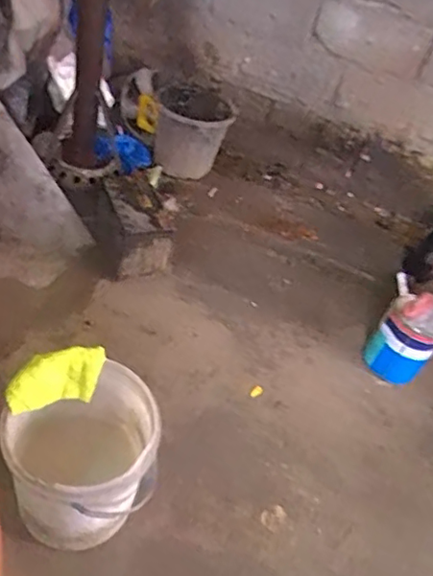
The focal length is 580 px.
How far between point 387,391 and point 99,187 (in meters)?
1.05

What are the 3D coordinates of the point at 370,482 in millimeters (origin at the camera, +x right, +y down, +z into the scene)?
(369, 468, 1475)

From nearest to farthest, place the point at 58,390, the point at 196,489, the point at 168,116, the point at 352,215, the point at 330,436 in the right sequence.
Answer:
the point at 58,390
the point at 196,489
the point at 330,436
the point at 168,116
the point at 352,215

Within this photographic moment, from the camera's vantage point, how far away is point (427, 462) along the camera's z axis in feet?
5.00

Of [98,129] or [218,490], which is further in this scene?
[98,129]

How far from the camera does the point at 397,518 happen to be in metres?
1.43

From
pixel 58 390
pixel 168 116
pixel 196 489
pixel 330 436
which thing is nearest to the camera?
pixel 58 390

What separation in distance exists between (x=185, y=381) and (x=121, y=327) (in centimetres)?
26.5

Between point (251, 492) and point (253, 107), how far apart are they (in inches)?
60.10

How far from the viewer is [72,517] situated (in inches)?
41.96

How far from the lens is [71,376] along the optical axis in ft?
3.94

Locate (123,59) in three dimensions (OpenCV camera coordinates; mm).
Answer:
(-376, -925, 2274)

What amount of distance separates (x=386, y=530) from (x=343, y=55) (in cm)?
150.7

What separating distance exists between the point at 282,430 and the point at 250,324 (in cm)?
33.6

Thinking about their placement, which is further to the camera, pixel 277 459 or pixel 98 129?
pixel 98 129

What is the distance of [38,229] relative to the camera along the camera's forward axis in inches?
71.73

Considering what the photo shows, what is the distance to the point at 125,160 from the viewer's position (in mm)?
1905

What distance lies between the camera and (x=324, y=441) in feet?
5.03

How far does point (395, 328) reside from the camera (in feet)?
5.29

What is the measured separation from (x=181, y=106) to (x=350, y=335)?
1055mm

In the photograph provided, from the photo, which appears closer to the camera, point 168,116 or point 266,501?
point 266,501

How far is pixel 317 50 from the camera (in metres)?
2.10

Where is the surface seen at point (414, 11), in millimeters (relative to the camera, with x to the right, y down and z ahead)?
(637, -891, 1850)
